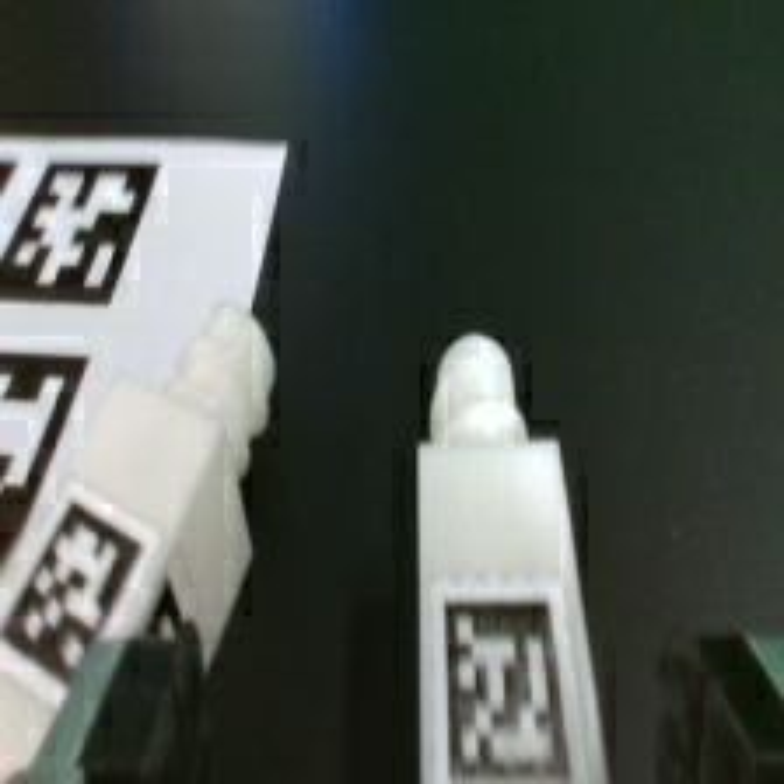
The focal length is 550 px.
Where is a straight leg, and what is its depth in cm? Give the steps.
Pixel: (491, 579)
Opposite edges: (418, 562), (575, 559)
Apparent size = √((575 − 418)² + (562 − 559)²) = 157 px
Actual size ≈ 3.0 cm
Depth = focal length × actual size / apparent size = 550 × 3.0 / 157 = 10.5 cm
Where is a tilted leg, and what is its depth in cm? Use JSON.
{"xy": [159, 526], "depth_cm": 11.4}
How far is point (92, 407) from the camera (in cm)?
16.9
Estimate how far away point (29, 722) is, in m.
0.10
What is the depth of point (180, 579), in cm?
11.8
